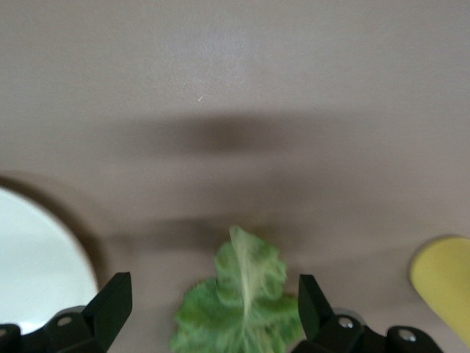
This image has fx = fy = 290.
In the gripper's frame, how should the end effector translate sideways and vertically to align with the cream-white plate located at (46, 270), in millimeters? 154 millimeters left; 30 millimeters down
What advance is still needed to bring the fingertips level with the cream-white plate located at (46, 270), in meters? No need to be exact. 0.08 meters
